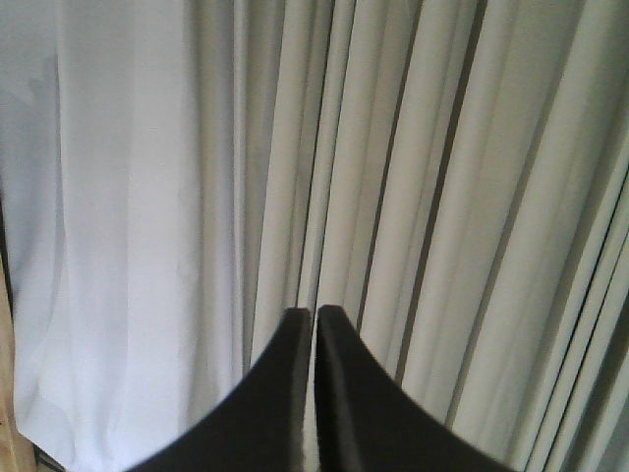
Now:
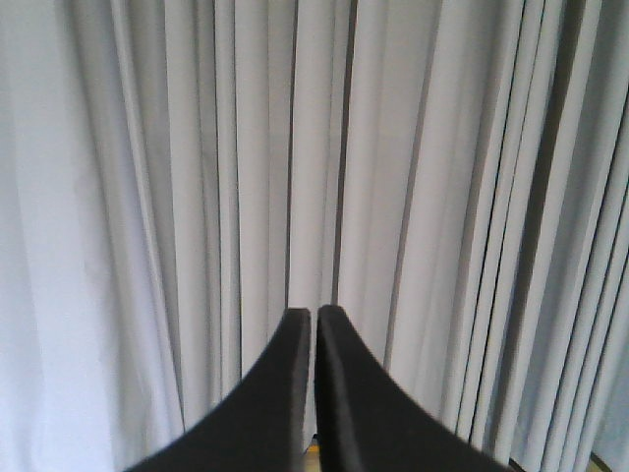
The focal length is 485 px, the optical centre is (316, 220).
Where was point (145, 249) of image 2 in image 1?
[232, 257]
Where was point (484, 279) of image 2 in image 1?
[573, 343]
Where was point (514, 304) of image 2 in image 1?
[603, 371]
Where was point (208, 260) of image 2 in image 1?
[289, 275]
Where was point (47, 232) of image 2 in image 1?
[149, 232]
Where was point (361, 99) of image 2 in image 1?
[466, 139]
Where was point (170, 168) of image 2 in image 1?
[265, 184]
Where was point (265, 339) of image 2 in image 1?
hidden
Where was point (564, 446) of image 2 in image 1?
out of view
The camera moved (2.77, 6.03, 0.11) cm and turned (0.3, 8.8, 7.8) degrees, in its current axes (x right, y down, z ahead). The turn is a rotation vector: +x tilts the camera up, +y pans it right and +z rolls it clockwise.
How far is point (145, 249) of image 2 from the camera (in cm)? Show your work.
In image 1: (232, 257)
Lens distortion: small
Without the rotation = (232, 257) rotated by (-0.3, -8.8, -7.8) degrees = (159, 278)
Shift in y = 278 - 249 = 29 px
Pixels from centre = 278 - 220 = 58 px
Depth = (focal length * move down - pixels from centre * move ahead) / shift = (485 * 6.03 - 58 * 0.11) / 29 = (2924.55 - 6.38) / 29 = 2918.17 / 29 = 100.6 cm
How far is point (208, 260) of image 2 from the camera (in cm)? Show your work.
In image 1: (289, 275)
Lens distortion: small
Without the rotation = (289, 275) rotated by (-0.3, -8.8, -7.8) degrees = (221, 287)
Shift in y = 287 - 260 = 27 px
Pixels from centre = 287 - 220 = 67 px
Depth = (focal length * move down - pixels from centre * move ahead) / shift = (485 * 6.03 - 67 * 0.11) / 27 = (2924.55 - 7.37) / 27 = 2917.18 / 27 = 108.0 cm
